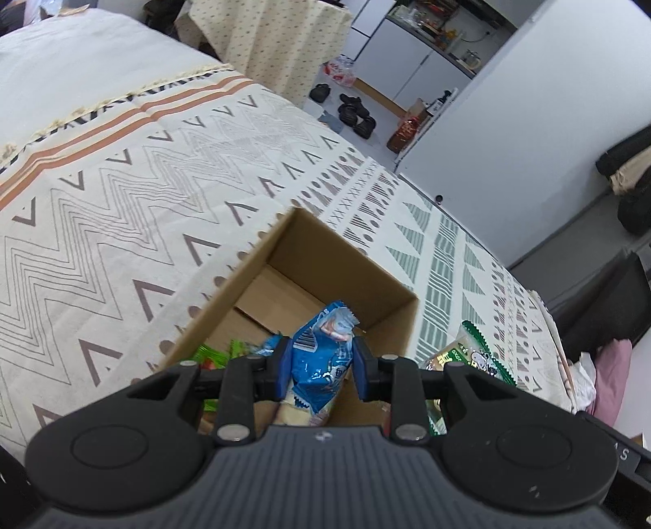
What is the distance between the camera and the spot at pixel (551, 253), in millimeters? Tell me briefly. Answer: The range from the camera to the spot at pixel (551, 253) is 1330 millimeters.
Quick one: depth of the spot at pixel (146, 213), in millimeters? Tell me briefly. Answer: The spot at pixel (146, 213) sits 299 millimeters from the camera.
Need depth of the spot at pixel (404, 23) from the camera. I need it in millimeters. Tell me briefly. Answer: The spot at pixel (404, 23) is at a depth of 1787 millimeters.
